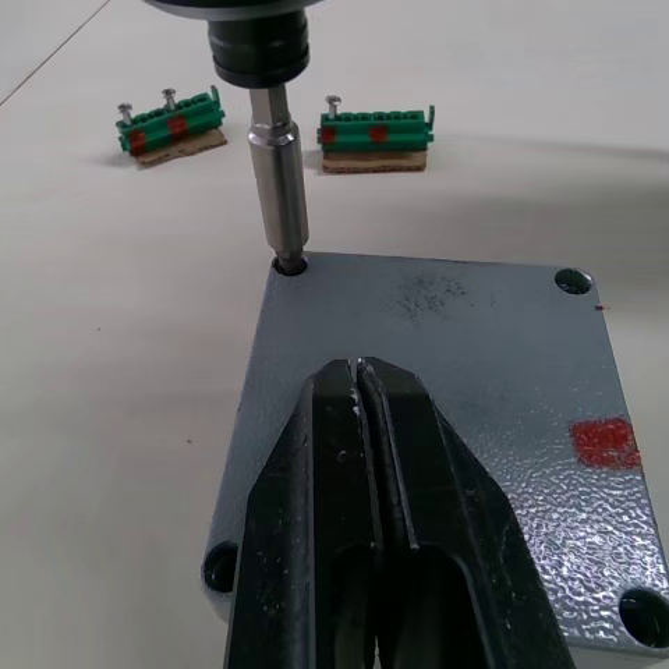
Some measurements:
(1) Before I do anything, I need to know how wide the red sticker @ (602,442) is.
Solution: Approximately 1.1 centimeters
